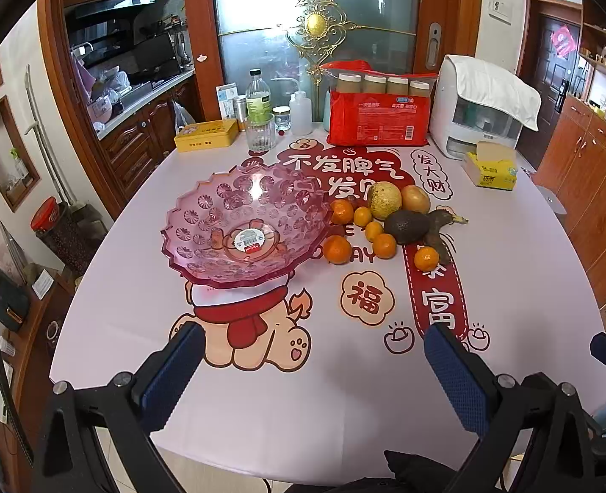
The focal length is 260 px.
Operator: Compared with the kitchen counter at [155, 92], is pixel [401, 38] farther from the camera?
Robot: No.
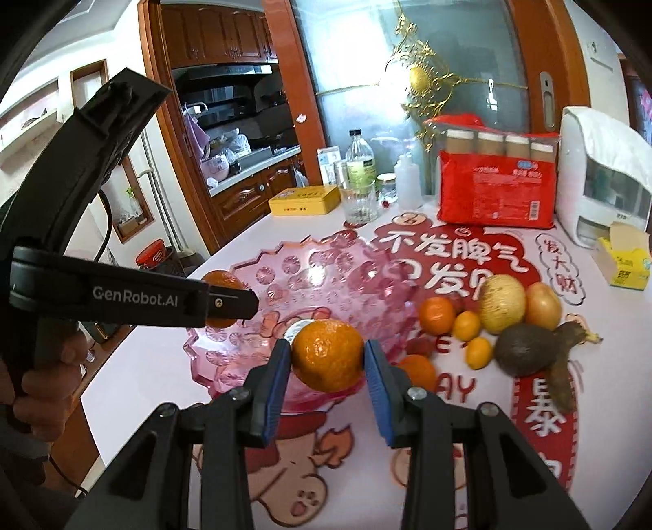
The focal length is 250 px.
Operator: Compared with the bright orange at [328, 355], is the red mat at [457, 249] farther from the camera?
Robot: Yes.
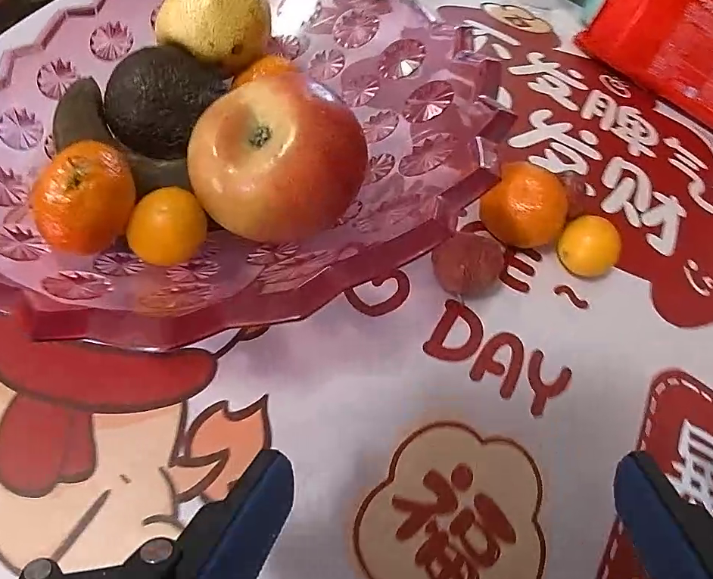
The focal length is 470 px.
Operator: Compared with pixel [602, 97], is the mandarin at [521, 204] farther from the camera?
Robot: No.
